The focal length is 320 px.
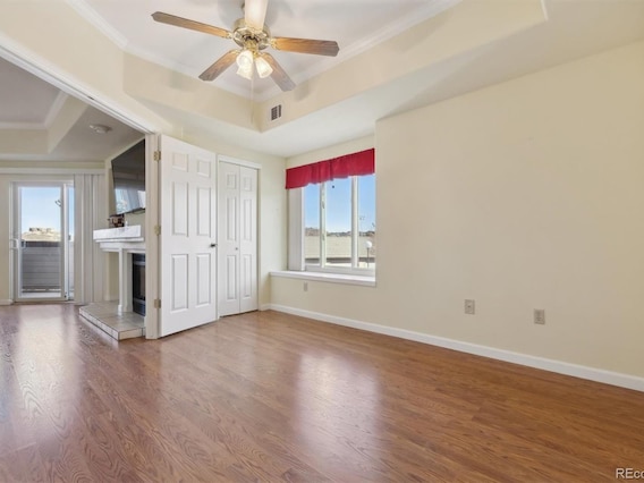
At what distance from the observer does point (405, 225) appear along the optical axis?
333 cm

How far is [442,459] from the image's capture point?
4.77 ft

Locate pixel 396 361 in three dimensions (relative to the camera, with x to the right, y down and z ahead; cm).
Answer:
(62, 100, 268)

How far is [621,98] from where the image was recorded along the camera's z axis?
220 centimetres

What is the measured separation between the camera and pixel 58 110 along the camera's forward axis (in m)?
4.43

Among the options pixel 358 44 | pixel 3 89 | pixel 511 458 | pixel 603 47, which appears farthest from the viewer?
pixel 3 89

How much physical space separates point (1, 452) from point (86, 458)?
430 millimetres

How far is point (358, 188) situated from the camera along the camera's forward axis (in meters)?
4.25

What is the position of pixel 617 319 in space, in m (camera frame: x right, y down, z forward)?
(2.06, 0.54, 2.21)

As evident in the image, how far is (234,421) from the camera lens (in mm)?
1781

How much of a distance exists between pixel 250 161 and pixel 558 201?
3.62 m

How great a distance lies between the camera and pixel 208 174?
391cm

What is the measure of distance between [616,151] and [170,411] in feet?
11.0

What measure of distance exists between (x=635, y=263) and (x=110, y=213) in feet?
21.0

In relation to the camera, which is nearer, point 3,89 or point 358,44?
point 358,44

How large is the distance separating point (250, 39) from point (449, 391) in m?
2.76

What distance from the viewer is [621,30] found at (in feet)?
6.63

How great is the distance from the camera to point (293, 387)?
2208 mm

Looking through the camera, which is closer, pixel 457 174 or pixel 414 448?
pixel 414 448

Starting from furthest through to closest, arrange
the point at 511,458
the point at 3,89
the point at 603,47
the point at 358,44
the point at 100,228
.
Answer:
the point at 100,228 → the point at 3,89 → the point at 358,44 → the point at 603,47 → the point at 511,458

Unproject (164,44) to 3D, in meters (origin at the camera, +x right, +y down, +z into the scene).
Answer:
(-1.37, -1.72, 2.84)

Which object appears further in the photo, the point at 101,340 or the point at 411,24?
the point at 101,340

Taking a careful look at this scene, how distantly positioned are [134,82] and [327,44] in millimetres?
1904
